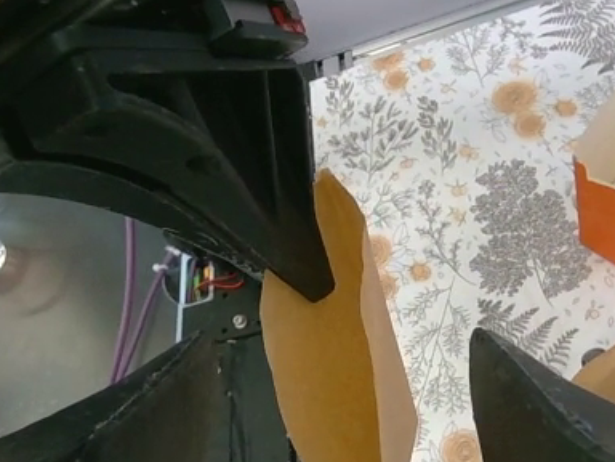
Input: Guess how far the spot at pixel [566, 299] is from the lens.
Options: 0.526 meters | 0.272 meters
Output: 0.526 meters
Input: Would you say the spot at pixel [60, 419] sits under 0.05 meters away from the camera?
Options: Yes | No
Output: No
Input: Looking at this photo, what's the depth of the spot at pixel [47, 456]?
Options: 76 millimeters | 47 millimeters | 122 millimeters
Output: 76 millimeters
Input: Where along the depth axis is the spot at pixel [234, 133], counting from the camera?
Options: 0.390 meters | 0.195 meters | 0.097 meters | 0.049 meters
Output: 0.195 meters
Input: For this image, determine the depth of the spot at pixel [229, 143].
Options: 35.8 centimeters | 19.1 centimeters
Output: 19.1 centimeters
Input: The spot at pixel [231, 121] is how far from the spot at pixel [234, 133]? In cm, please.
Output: 0.4 centimeters
